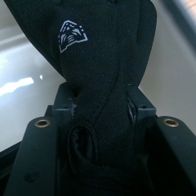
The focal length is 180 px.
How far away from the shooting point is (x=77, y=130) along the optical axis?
0.078 meters

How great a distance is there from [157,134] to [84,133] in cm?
3.0

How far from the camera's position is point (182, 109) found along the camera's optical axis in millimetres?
211

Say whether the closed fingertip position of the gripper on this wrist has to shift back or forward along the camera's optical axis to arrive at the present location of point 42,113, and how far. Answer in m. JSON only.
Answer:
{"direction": "forward", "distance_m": 0.062}

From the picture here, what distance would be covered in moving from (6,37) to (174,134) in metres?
0.193

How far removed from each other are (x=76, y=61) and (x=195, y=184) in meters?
0.070

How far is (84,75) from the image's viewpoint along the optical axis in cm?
8.9

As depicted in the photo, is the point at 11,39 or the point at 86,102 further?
the point at 11,39

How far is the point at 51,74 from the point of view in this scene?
18.6cm

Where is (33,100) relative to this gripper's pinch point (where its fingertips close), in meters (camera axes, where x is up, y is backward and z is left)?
(-0.001, -0.064, 0.066)

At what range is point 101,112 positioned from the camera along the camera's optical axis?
82 millimetres

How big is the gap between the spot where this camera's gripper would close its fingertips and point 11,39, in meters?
0.140

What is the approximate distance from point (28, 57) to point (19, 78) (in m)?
0.026

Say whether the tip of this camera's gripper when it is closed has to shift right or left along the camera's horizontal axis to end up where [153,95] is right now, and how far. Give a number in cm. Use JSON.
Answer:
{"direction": "right", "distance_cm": 6.2}

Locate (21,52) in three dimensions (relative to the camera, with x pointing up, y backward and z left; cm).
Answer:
(4.9, -18.7, 8.3)

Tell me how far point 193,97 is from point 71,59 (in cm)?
18.0

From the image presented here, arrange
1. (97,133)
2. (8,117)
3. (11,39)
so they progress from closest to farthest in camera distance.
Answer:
1. (97,133)
2. (8,117)
3. (11,39)

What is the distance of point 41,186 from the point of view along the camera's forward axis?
0.046m

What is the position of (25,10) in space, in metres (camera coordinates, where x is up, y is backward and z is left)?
(0.051, -0.099, 0.042)

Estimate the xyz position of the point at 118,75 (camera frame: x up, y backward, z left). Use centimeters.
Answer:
(1.1, -9.1, -1.0)

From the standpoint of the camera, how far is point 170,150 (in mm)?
63

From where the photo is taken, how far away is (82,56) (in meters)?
0.090

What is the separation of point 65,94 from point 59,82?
93mm

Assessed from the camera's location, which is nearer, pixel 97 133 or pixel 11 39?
pixel 97 133

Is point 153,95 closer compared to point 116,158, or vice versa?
point 116,158

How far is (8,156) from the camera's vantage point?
6.6 centimetres

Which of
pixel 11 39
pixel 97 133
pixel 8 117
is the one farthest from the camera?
pixel 11 39
